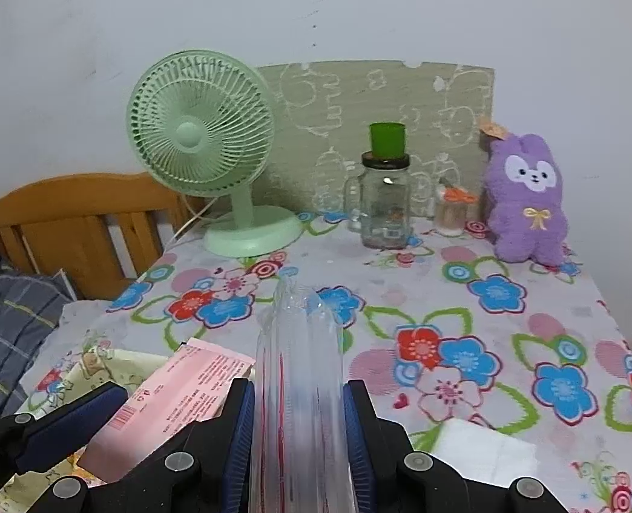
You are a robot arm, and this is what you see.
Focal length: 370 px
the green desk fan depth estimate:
46.2 cm
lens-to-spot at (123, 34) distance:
60.4 cm
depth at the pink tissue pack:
14.3 cm
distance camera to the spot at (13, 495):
14.8 cm
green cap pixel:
(387, 142)
